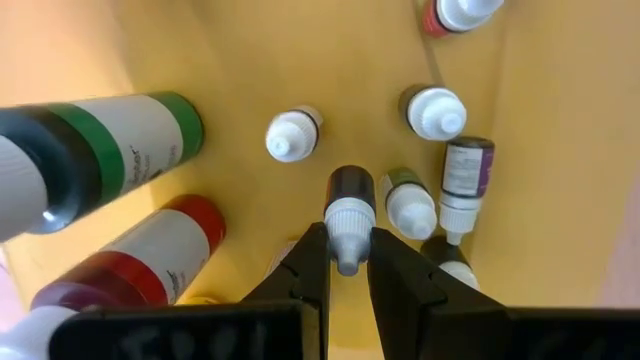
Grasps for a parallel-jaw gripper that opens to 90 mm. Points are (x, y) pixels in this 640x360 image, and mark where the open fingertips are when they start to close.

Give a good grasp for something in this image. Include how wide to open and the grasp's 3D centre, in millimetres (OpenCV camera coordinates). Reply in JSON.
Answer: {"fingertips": [[396, 151], [450, 59]], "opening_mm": 40, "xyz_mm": [40, -30, 129]}

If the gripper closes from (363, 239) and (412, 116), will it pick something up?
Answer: No

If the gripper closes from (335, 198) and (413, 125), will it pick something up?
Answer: No

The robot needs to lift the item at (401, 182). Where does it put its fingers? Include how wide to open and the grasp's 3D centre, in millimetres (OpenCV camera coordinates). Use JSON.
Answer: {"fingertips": [[387, 223], [421, 149]], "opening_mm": 36, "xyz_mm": [36, 2, 142]}

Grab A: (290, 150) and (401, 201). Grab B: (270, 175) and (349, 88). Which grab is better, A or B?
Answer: B

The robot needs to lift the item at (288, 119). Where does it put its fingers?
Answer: [[267, 92], [334, 159]]

